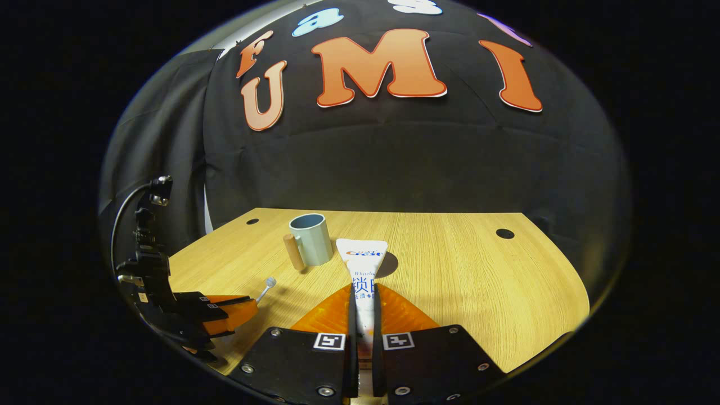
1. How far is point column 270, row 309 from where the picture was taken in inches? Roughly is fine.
9 inches
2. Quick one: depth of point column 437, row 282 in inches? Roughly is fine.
10 inches
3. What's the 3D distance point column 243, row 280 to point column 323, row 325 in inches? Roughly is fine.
12 inches
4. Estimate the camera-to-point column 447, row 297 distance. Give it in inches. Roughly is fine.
8 inches
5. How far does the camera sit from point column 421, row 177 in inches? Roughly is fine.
18 inches
